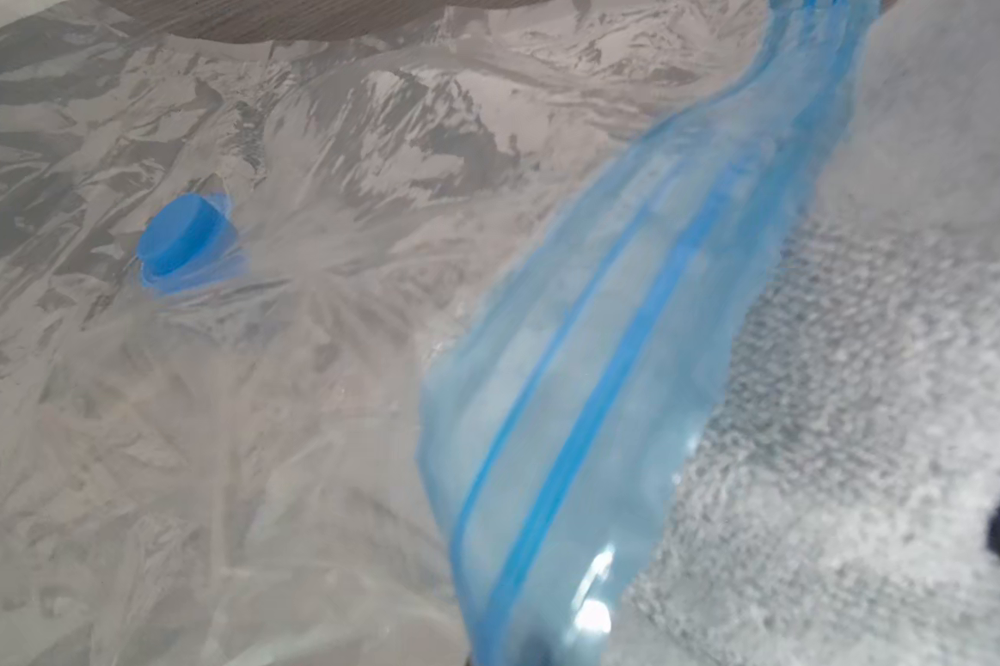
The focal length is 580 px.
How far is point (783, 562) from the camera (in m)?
0.09
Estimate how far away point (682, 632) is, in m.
0.10
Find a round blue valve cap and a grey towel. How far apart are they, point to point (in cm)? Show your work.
Round blue valve cap: pixel (180, 243), depth ≈ 31.0 cm
Grey towel: pixel (998, 210), depth ≈ 7.2 cm
Offset in the image plane ≈ 23.7 cm
Depth offset = 31.0 − 7.2 = 23.8 cm
Distance = √(offset in the image plane² + depth offset²) = √(23.7² + 23.8²) = 33.6 cm
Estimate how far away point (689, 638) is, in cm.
9.9
